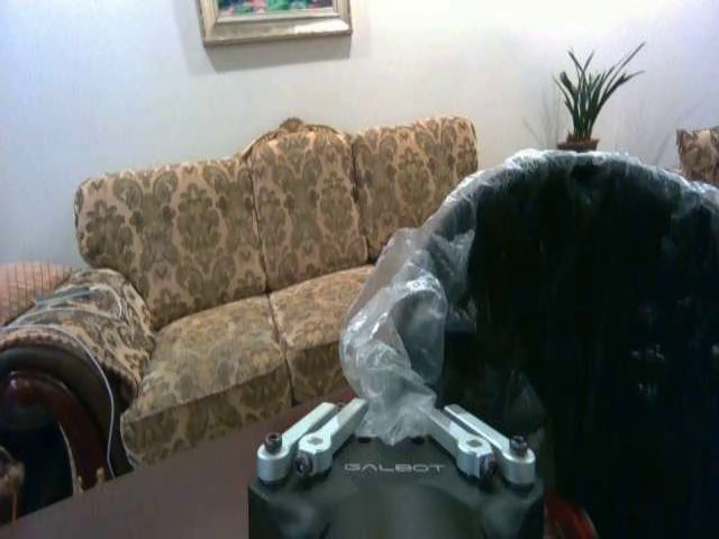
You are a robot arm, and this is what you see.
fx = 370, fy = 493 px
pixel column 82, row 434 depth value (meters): 1.13
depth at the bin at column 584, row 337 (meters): 0.25
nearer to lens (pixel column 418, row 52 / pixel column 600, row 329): pixel column 600, row 329
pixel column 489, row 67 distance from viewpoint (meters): 2.49
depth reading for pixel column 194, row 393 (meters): 1.20
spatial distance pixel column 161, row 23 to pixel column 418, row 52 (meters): 1.44
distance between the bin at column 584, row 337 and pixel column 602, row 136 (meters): 3.35
